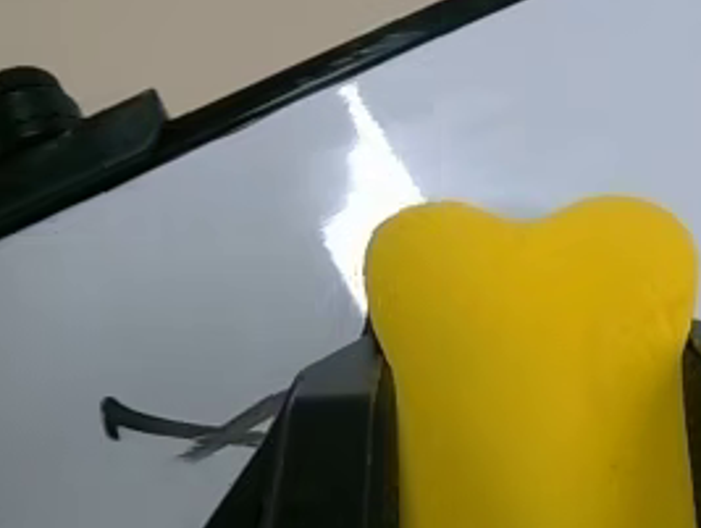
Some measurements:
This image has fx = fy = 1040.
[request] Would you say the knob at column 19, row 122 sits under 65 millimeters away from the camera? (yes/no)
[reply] No.
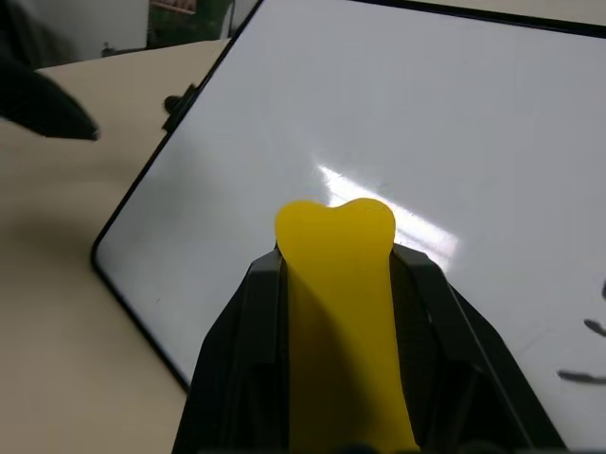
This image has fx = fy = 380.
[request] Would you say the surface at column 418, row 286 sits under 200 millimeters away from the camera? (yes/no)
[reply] Yes.
